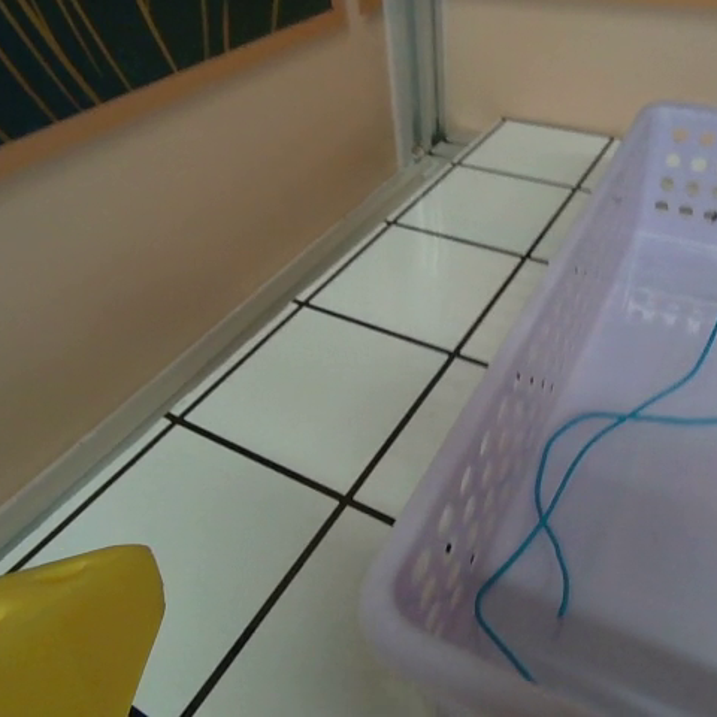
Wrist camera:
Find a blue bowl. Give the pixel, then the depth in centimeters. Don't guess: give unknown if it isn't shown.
unknown
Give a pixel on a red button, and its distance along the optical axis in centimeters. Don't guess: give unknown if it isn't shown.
unknown
Find a lilac basket and give the pixel. Don't guess: give unknown if it isn't shown.
(x=462, y=510)
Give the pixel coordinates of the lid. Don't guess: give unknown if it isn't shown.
unknown
